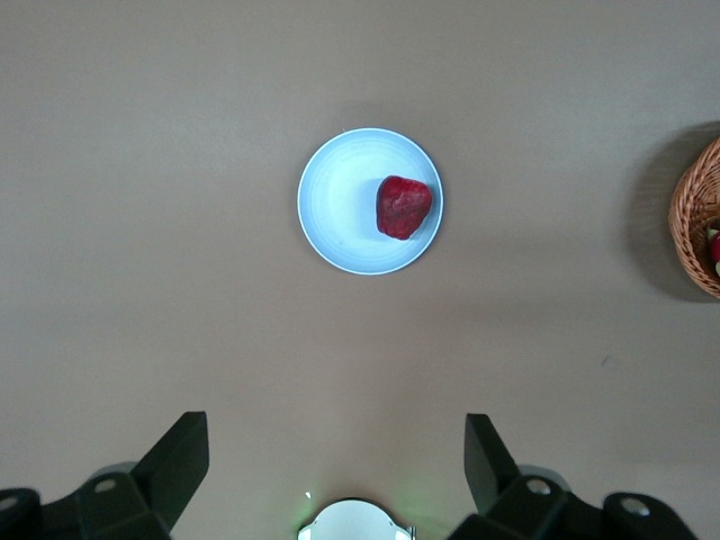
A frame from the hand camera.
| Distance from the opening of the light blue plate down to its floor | 0.02 m |
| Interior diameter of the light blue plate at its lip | 0.19 m |
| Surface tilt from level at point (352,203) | 0° |
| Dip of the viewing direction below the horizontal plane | 78° |
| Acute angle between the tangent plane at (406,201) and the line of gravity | 81° |
